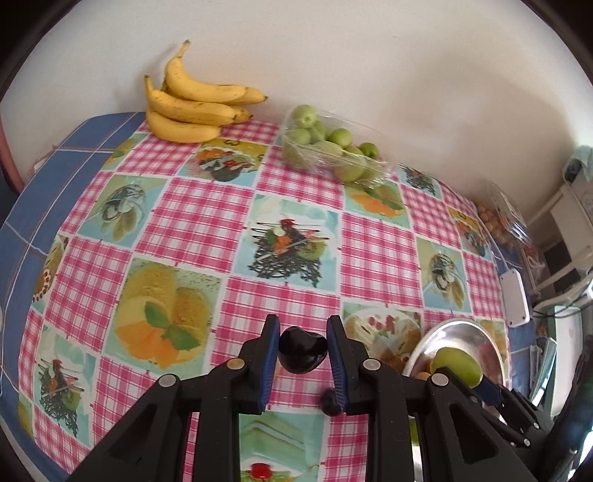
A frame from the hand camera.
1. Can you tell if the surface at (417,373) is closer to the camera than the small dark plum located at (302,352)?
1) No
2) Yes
1) No
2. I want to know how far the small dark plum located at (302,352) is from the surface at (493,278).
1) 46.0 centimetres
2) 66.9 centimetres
1) 46.0 centimetres
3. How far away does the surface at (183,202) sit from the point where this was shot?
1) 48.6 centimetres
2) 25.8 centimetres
2) 25.8 centimetres
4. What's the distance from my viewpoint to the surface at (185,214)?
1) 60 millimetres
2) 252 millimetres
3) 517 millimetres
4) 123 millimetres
2) 252 millimetres
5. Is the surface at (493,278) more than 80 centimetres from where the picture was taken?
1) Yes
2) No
2) No
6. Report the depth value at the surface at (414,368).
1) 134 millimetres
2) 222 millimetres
2) 222 millimetres
